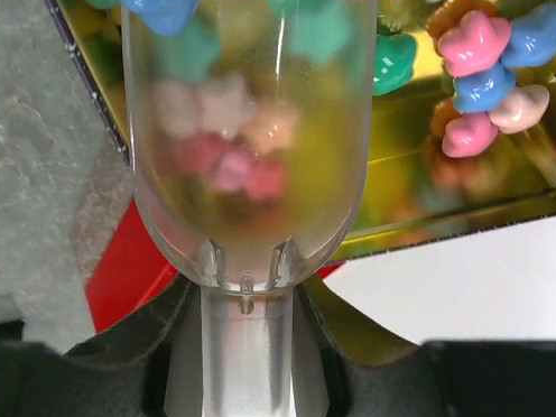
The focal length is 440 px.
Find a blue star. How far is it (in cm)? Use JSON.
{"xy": [543, 31], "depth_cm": 14.8}
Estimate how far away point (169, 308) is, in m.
0.096
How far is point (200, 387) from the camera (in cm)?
10.7
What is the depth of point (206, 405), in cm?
12.1
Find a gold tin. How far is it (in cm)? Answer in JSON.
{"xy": [543, 172], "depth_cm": 19.1}
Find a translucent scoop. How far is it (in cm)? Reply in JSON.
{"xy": [249, 102], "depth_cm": 9.9}
